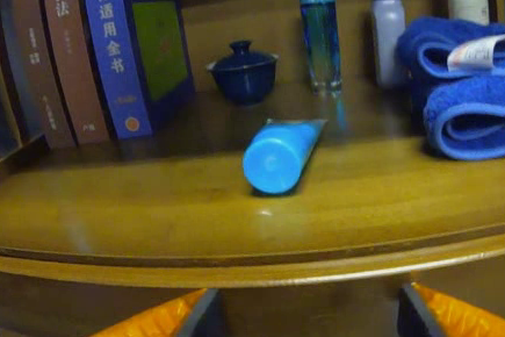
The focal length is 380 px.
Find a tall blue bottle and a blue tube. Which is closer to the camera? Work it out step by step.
Tall blue bottle: pixel (318, 29), depth: about 36.6 cm
Blue tube: pixel (281, 155), depth: about 19.5 cm
Comparison: 19.5 < 36.6
Closer: blue tube
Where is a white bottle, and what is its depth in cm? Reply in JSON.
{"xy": [387, 29], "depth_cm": 35.0}
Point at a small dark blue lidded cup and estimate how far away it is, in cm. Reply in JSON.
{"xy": [245, 70], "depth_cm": 36.9}
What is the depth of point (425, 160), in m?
0.218
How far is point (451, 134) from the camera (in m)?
0.209
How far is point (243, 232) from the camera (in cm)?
16.7
